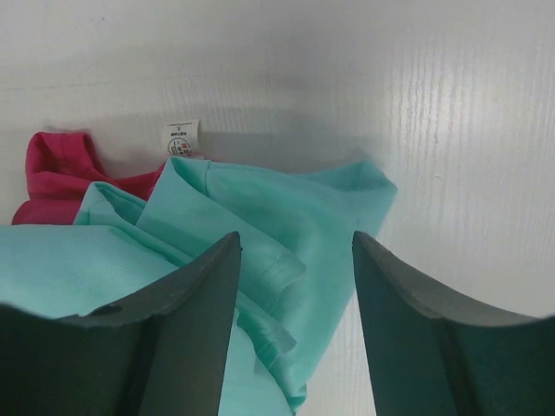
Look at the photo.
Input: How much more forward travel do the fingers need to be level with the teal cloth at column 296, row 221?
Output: ~3.6 cm
